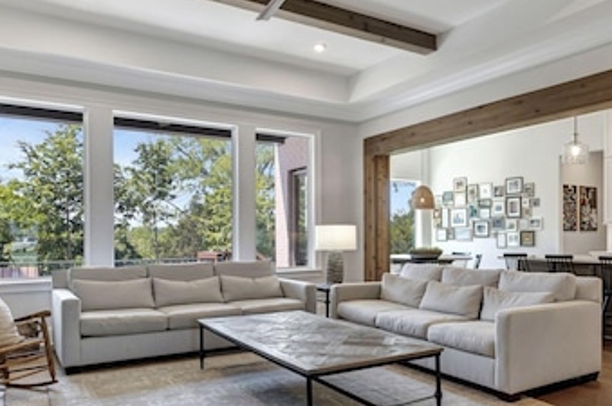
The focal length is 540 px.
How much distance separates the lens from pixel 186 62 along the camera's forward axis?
582 cm

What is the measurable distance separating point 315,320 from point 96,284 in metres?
2.14

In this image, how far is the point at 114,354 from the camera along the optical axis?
15.0 feet

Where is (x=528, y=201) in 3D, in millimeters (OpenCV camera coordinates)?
(3654, -24, 8608)

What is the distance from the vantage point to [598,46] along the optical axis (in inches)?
170

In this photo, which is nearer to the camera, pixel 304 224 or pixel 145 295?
pixel 145 295

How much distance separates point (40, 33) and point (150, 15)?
0.96 meters

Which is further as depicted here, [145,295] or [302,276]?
[302,276]

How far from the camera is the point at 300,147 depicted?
7.31m

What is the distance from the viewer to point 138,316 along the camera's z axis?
4675 mm

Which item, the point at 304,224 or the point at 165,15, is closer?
the point at 165,15

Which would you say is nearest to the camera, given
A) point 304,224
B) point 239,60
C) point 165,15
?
point 165,15

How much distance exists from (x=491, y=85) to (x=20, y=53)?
14.4 ft

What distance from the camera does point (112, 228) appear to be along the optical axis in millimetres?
5928

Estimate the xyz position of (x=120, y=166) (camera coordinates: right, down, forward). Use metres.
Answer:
(-1.98, -0.37, 6.14)

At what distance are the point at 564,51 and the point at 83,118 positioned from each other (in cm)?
470

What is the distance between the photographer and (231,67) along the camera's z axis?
607 cm

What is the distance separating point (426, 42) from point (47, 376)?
14.8ft

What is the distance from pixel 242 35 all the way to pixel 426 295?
3.13 m

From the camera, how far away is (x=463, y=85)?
224 inches

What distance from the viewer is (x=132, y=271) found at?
17.8 feet

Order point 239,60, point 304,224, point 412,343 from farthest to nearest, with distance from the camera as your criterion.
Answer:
point 304,224 → point 239,60 → point 412,343

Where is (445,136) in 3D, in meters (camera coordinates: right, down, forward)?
(1.59, -0.75, 6.09)
